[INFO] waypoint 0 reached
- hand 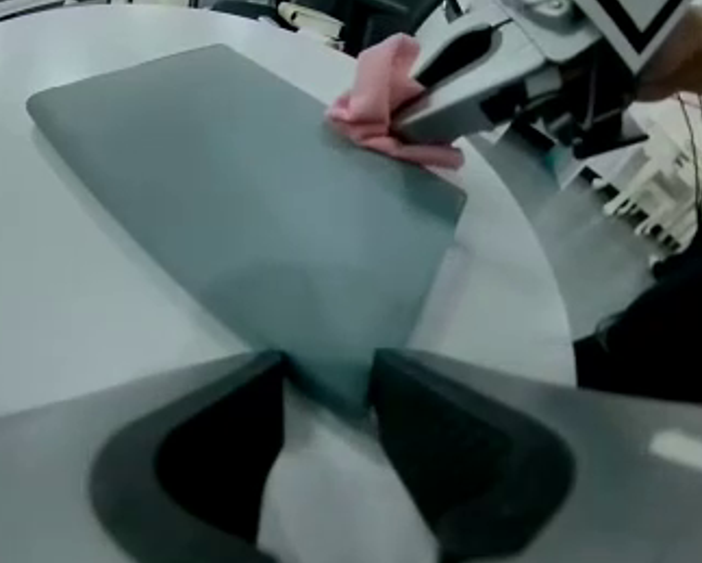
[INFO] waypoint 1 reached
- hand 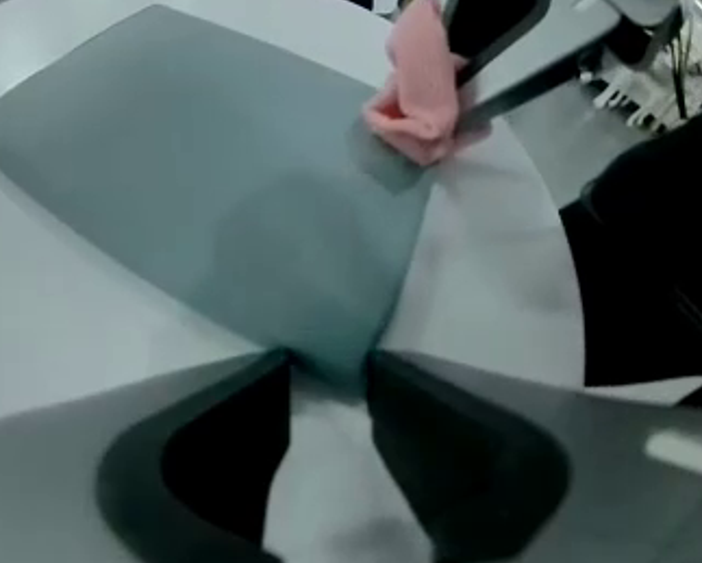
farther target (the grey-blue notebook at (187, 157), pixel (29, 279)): The grey-blue notebook at (187, 157).
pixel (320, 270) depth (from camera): 13 cm.
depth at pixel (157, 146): 13 cm.
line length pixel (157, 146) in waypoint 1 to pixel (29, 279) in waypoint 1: 8 cm.
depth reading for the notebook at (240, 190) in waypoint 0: 14 cm.
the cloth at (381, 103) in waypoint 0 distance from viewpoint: 16 cm.
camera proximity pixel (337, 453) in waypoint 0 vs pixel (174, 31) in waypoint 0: Pixel (337, 453) in waypoint 0.
